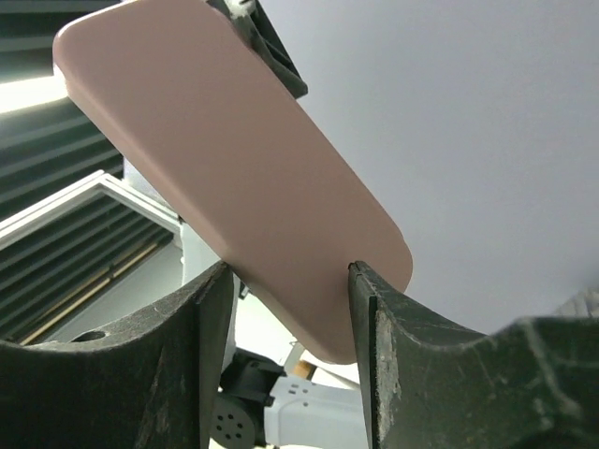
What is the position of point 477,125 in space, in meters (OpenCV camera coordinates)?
(0.222, -0.124, 0.473)

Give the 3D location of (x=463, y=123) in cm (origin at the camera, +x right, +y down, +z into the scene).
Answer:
(20.6, -12.9, 47.9)

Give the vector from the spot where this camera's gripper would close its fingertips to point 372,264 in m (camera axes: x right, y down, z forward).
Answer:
(0.032, 0.002, 0.012)

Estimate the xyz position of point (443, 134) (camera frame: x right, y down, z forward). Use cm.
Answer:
(18.5, -11.9, 49.7)

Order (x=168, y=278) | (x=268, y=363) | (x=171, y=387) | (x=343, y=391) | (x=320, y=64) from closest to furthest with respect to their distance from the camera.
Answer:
(x=171, y=387), (x=343, y=391), (x=268, y=363), (x=320, y=64), (x=168, y=278)

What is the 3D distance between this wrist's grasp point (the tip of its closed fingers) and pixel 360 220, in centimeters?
3.6

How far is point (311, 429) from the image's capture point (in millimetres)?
378

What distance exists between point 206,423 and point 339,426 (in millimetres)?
316

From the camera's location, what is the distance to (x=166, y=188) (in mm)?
127

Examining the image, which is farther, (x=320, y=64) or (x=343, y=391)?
(x=320, y=64)

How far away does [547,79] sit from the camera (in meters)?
0.416

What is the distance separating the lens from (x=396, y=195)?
22.72 inches

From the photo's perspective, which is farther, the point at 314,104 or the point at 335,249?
the point at 314,104

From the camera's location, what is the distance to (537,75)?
0.416 metres

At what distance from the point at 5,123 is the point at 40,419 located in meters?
2.308

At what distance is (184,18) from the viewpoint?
0.145 metres

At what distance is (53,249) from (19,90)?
1.095 meters

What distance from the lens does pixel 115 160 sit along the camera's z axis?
254.3 centimetres

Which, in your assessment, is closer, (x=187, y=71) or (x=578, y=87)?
(x=187, y=71)

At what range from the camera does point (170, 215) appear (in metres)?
0.810

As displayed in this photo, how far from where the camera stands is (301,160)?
15.5 cm

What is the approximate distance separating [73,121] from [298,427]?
7.587 feet

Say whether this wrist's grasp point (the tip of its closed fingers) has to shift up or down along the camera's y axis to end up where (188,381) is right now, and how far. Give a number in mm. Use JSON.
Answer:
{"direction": "down", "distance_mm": 20}

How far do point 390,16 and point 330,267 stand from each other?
0.411 metres

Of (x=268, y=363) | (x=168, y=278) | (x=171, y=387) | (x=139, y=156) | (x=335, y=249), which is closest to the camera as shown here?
(x=171, y=387)

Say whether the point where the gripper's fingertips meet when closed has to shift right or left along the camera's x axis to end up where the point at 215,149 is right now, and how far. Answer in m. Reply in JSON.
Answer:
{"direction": "left", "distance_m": 0.031}

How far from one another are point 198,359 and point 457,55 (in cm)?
46.8
